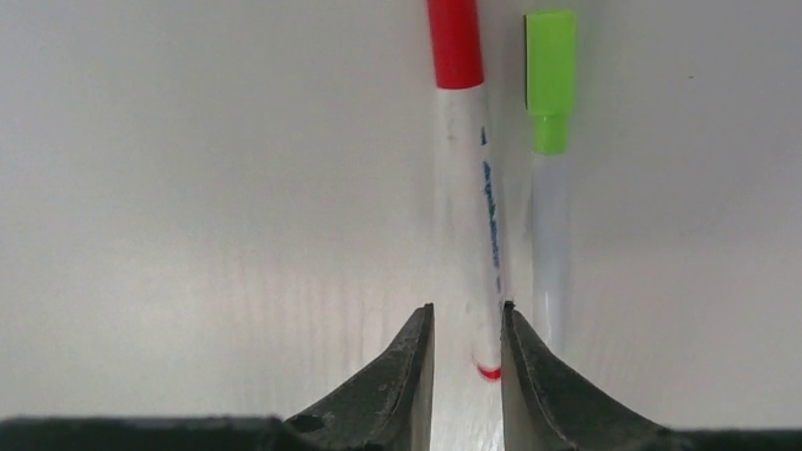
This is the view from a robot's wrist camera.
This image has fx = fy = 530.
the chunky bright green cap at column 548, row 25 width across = 12 mm
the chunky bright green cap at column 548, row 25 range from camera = 127 mm
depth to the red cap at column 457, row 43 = 133 mm
